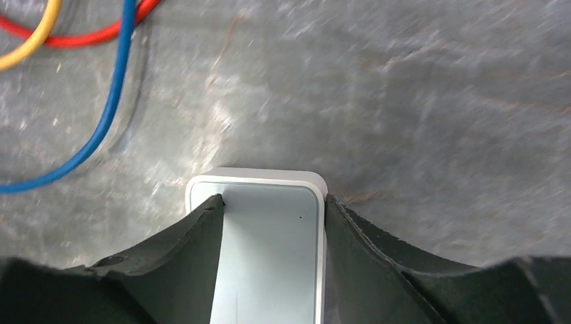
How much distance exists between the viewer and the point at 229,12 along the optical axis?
0.158m

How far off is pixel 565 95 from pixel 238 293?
0.559 ft

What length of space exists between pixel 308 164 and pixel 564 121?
11.3cm

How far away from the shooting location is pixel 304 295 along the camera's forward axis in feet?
0.486

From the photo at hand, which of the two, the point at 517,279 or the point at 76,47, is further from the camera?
the point at 76,47

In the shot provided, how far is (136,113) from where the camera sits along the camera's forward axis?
17.8 centimetres

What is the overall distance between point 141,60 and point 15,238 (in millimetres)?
163

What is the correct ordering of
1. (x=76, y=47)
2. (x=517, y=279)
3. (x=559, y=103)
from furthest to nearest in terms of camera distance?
1. (x=76, y=47)
2. (x=559, y=103)
3. (x=517, y=279)

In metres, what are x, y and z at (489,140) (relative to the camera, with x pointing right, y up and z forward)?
(0.092, 0.010, 0.144)

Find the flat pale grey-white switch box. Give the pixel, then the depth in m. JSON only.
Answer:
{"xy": [268, 259], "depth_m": 0.147}

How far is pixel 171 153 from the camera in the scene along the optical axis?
7.01 inches

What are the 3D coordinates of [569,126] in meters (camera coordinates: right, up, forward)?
(0.121, 0.015, 0.137)

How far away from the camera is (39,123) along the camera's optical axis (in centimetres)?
19.4

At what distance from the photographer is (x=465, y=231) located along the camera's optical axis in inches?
6.01

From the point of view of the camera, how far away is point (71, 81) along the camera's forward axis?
18.4 centimetres

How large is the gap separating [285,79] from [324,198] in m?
0.062

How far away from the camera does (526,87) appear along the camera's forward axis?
0.137 m

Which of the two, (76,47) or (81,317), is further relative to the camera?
(76,47)
